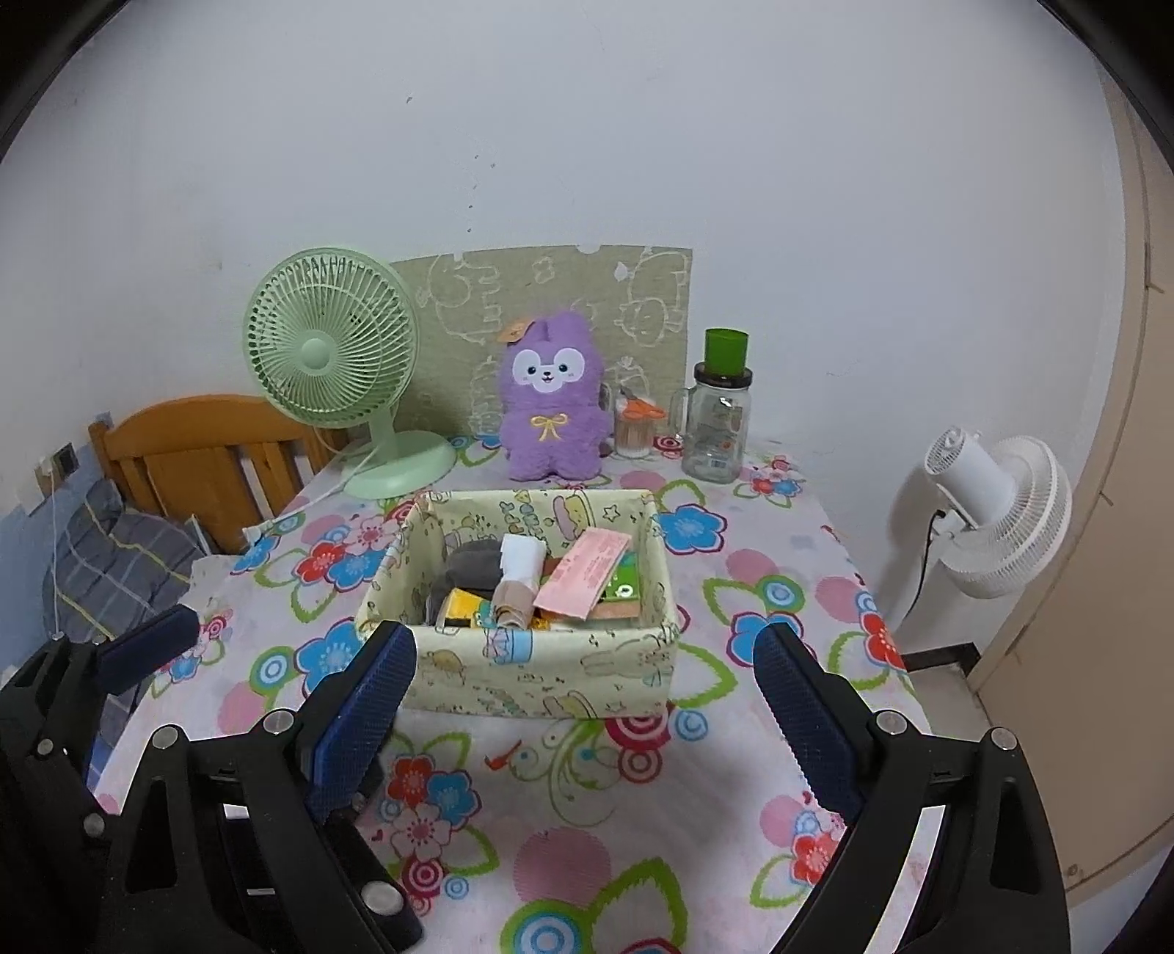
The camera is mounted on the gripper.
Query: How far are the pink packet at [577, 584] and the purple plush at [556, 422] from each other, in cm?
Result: Looks like 27.9 cm.
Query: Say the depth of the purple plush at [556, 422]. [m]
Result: Approximately 0.541 m.
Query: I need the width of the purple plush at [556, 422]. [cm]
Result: Around 12.4 cm across.
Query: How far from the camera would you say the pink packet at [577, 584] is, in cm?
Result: 31.0 cm, roughly.
